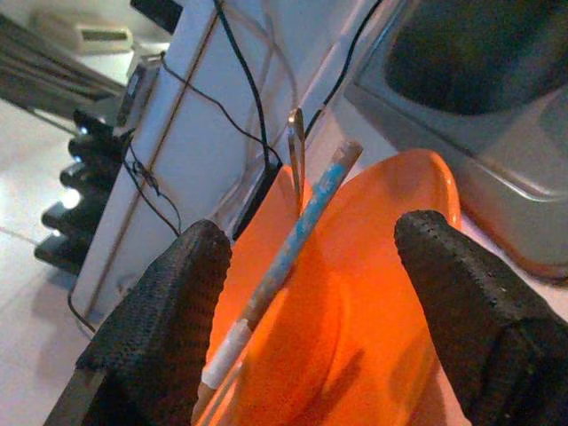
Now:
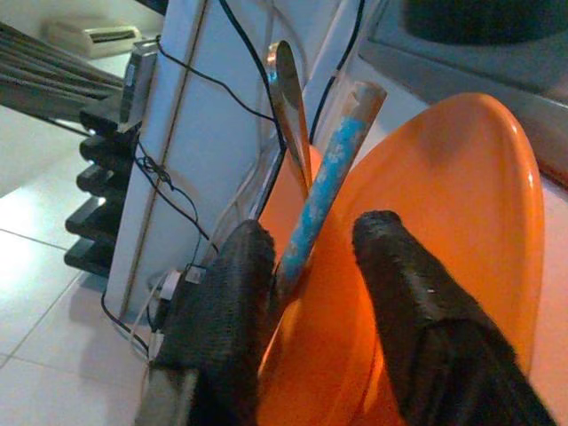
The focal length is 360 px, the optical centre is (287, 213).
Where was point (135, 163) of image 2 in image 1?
[123, 166]
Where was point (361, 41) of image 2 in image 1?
[347, 83]
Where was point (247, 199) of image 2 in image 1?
[227, 211]
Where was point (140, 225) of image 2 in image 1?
[119, 226]
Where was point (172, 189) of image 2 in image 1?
[158, 194]
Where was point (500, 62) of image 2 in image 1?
[451, 127]
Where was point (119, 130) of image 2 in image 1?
[114, 133]
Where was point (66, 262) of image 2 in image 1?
[35, 255]
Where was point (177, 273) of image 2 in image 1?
hidden
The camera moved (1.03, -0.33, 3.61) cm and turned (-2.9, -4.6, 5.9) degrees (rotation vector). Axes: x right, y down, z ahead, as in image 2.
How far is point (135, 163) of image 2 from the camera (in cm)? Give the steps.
Same point in image 1: (123, 166)
Lens distortion: small
With the camera's turn undone = (123, 166) rotated by (2.9, 4.6, -5.9) degrees = (151, 164)
Disparity in x = 151 - 135 = 16 px
Pixels from centre = 151 - 287 = -136 px
Depth = (focal length · move right - pixels from centre · move ahead) / disparity = (360 · 1.03 - (-136) · 3.61) / 16 = (370.8 - (-490.96)) / 16 = 861.76 / 16 = 53.9 cm
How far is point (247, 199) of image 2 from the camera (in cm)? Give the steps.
Same point in image 1: (227, 211)
Lens distortion: small
With the camera's turn undone = (227, 211) rotated by (2.9, 4.6, -5.9) degrees = (255, 198)
Disparity in x = 255 - 247 = 8 px, too small to triangulate
Depth ≈ 57.4 cm
